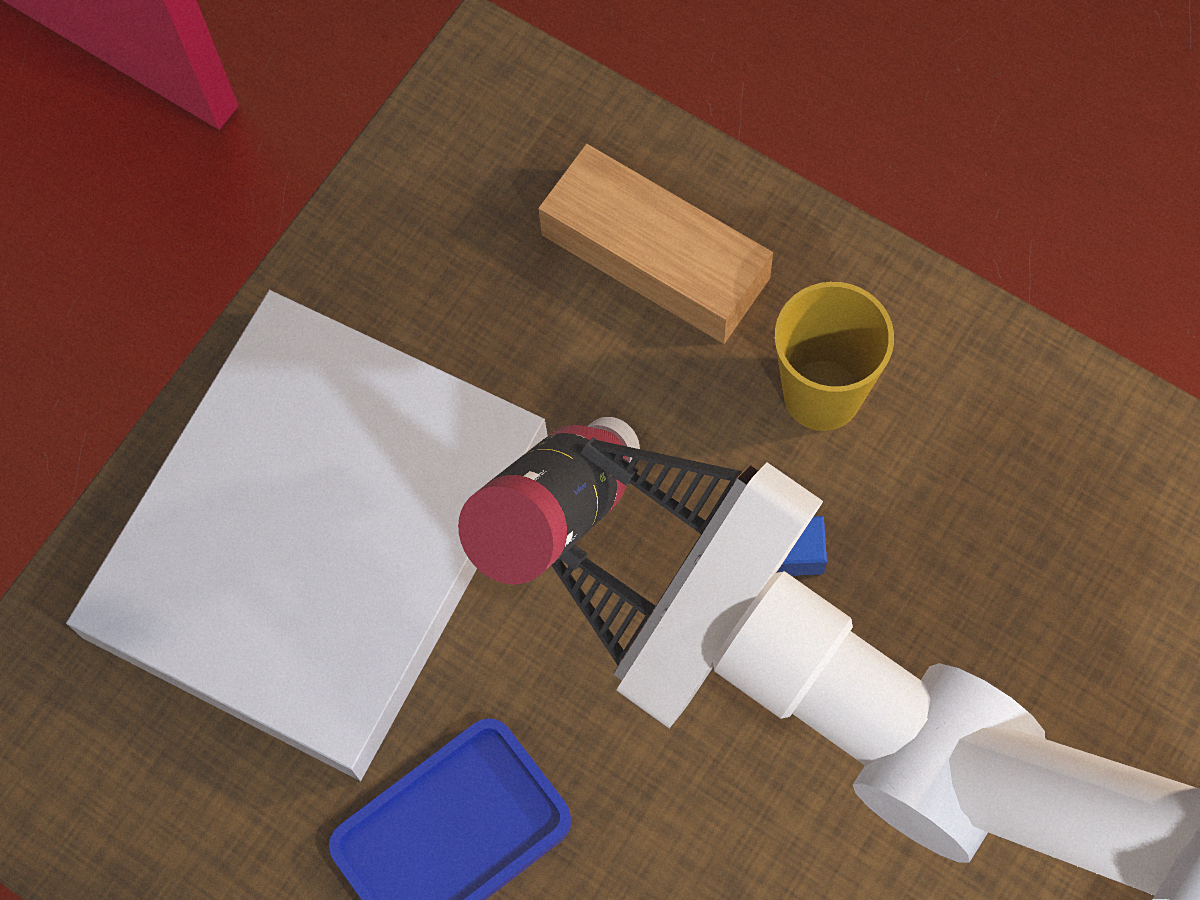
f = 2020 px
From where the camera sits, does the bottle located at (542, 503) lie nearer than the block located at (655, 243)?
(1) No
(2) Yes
(2)
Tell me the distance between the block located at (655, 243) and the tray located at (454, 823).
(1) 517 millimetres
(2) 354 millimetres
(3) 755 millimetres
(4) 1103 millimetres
(2)
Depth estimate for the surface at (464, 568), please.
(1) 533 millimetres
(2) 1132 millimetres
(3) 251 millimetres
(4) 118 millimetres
(2)
